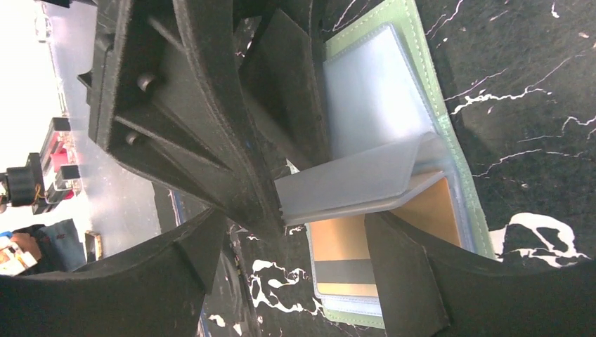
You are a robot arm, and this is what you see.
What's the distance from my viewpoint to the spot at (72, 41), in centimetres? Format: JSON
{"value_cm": 57.3}
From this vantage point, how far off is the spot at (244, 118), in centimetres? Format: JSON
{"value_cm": 10.5}
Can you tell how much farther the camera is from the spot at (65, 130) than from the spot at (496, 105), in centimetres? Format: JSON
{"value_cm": 53.9}
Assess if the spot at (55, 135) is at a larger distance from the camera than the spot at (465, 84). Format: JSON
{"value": true}
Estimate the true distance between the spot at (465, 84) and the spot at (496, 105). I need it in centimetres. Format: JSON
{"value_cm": 1.5}
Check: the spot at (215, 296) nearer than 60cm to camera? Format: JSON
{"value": true}
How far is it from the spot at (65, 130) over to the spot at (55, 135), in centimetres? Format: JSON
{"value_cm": 4.2}
